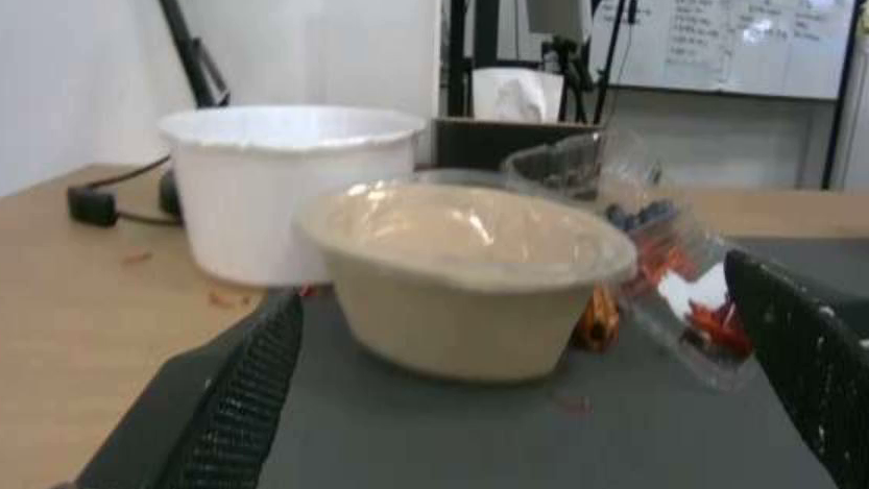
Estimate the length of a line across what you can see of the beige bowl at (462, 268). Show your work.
Actual size: about 12.4 cm
Edges: (451, 376), (472, 187)
Size in pixels = sqrt((472 - 451)^2 + (376 - 187)^2) = 190 px
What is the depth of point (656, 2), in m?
2.506
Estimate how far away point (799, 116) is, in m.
2.992
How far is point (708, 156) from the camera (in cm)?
298.0
